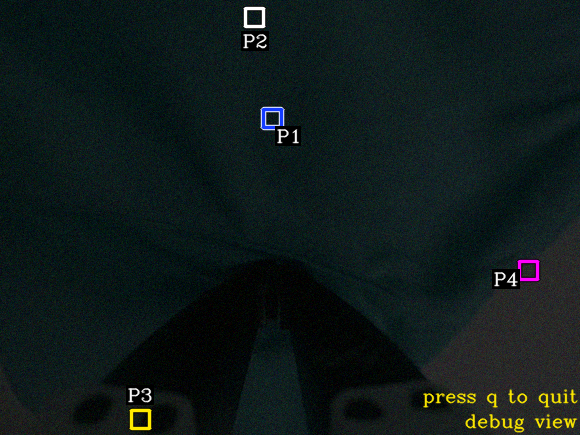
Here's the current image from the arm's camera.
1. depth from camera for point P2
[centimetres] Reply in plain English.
Point P2 is at a depth of 9.9 centimetres.
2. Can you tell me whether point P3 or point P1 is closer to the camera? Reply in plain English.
Depth-wise, of point P3 and point P1, the nearer is point P3.
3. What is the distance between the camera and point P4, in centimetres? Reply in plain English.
The estimated depth of point P4 from the camera is 12.8 centimetres.
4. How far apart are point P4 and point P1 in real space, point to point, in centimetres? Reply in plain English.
Taking depth into account, point P4 and point P1 are 9.2 centimetres apart.
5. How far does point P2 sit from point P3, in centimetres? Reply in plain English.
Point P3 and point P2 are 9.0 centimetres apart.
